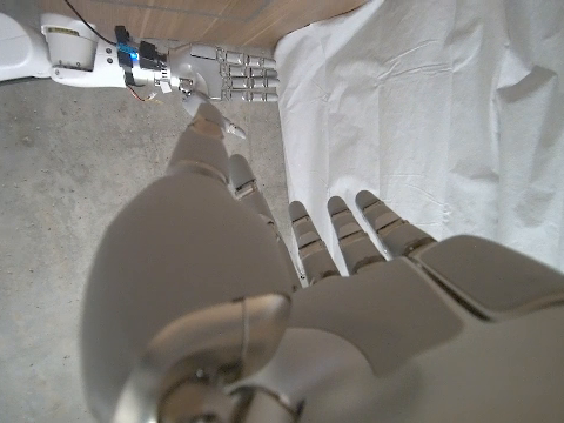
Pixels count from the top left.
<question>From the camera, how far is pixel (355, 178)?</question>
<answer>Maybe 87 centimetres.</answer>
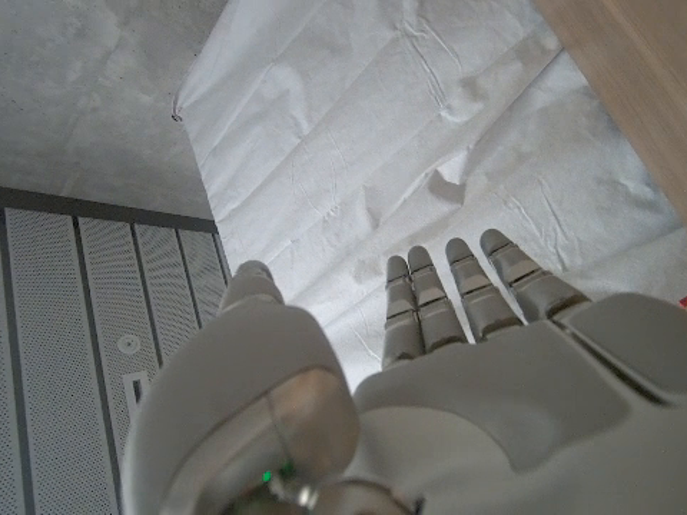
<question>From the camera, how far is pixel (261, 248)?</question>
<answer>Maybe 85 centimetres.</answer>
